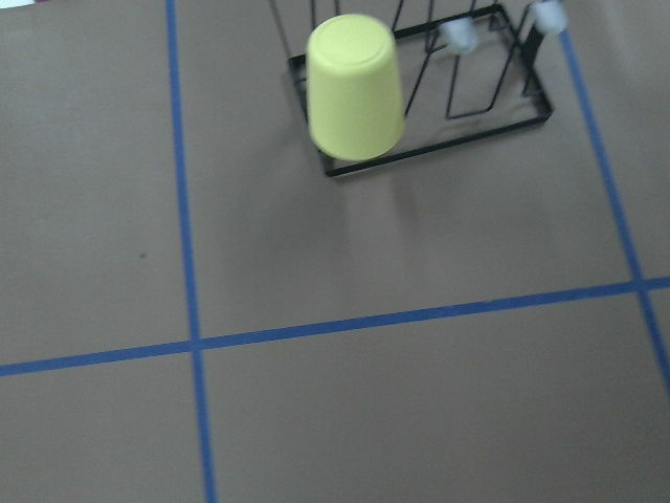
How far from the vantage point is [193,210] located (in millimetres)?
466

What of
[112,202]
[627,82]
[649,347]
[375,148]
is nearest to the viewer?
[375,148]

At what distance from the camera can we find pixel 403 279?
1.423 ft

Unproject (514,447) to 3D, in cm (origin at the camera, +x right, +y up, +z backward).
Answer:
(15.0, -16.3, -40.6)

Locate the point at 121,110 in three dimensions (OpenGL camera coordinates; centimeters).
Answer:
(-21.4, 14.4, -48.8)

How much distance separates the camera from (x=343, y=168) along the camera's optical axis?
45.0 cm

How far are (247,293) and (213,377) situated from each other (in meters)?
0.082

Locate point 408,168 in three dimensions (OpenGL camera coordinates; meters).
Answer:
(0.067, 0.078, -0.445)

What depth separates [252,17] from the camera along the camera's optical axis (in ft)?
1.582

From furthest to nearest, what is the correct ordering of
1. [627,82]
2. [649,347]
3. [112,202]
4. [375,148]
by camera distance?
[112,202]
[627,82]
[649,347]
[375,148]

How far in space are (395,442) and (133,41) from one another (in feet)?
1.527

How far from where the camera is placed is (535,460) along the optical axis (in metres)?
0.403

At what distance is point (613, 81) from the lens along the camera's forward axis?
43.2cm

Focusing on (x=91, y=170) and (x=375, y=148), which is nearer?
(x=375, y=148)

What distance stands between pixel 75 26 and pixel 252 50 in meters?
0.196

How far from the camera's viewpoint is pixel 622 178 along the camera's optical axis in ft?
1.381

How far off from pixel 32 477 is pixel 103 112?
358 millimetres

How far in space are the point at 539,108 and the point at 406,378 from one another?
269mm

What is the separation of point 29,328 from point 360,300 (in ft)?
1.061

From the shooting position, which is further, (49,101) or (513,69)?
(49,101)

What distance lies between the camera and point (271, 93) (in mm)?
470

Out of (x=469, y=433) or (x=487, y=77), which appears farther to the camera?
(x=487, y=77)

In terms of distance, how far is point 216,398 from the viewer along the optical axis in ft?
1.448
